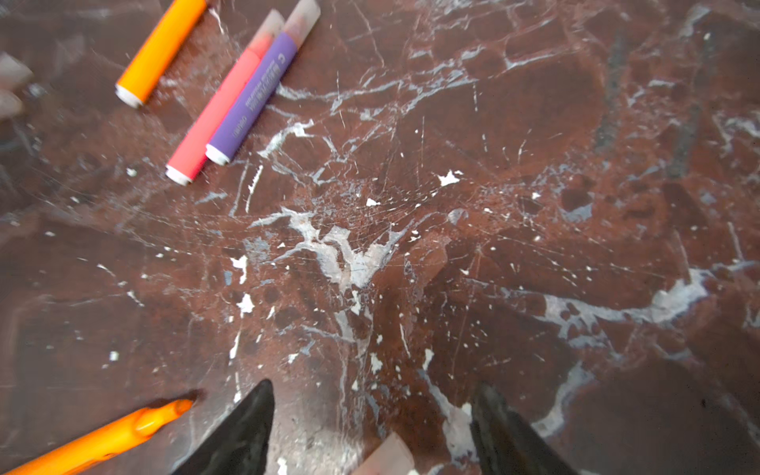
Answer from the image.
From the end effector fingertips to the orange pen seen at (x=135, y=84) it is 24.8 centimetres.
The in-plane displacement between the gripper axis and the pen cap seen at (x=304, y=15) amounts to 4.4 centimetres to the left and 13.7 centimetres up.
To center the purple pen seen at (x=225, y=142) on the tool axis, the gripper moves 9.1 centimetres to the left and 6.2 centimetres up.
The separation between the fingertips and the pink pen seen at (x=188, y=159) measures 17.2 centimetres.
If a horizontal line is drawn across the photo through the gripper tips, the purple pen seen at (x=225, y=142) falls above it.
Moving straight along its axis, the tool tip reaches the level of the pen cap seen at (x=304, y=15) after 18.2 centimetres.
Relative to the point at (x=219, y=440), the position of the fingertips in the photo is higher.
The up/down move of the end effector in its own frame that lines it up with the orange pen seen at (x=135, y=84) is 9.4 centimetres up.
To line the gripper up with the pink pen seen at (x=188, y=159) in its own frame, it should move 11.5 centimetres to the left and 5.3 centimetres up.
